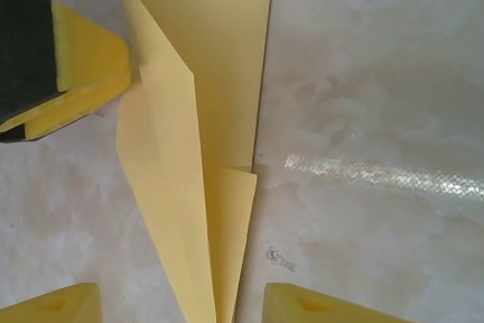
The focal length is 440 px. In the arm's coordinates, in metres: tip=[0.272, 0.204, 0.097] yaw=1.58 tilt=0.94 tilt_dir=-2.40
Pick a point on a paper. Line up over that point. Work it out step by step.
Paper: pixel (196, 9)
Spot straight below the gripper: (349, 270)
Error right in the picture ~ -0.063 m
Error up in the picture ~ 0.121 m
Picture right, in the arm's axes = (cos(yaw), sin(yaw)) = (cos(1.58), sin(1.58)) = (-0.009, 1.000)
Picture up, in the arm's axes = (-sin(yaw), cos(yaw)) = (-1.000, -0.009)
Move = error right * picture right + error up * picture up = -0.063 * (-0.009, 1.000) + 0.121 * (-1.000, -0.009) = (-0.120, -0.064) m
New position = tip + move = (0.272, 0.204) + (-0.120, -0.064) = (0.152, 0.140) m
Distance to move = sqrt((-0.120)**2 + (-0.064)**2) = 0.136 m
Lined up before moving (within 0.02 m)? 0.136 >= 0.02, so no
